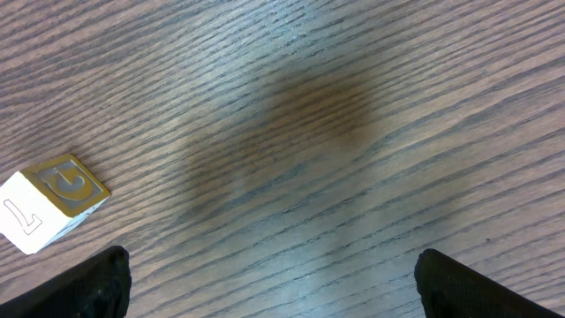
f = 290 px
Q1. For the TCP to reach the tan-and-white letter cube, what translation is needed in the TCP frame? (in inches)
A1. 3.9 left, 0.2 up, 1.4 forward

